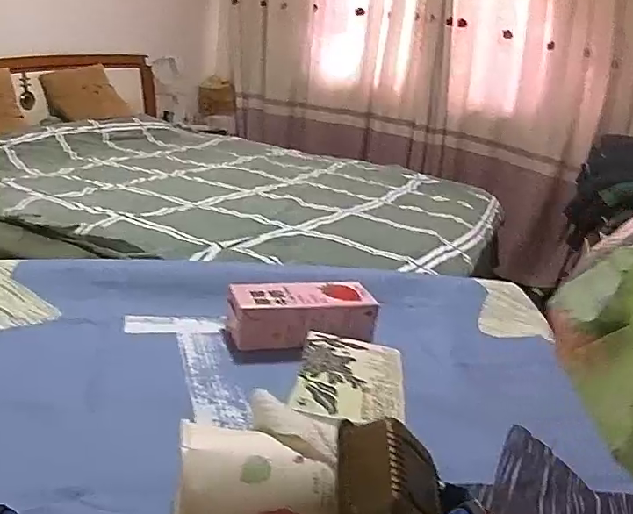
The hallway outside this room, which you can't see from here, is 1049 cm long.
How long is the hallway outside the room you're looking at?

The hallway is 1049 cm long.

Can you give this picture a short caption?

Bedroom with items on a blue surface

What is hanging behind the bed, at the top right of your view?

Long curtains

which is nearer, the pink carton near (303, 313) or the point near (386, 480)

point near (386, 480)

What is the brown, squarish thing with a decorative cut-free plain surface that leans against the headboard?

It is a brown pillow or cushion.

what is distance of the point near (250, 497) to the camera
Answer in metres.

0.22

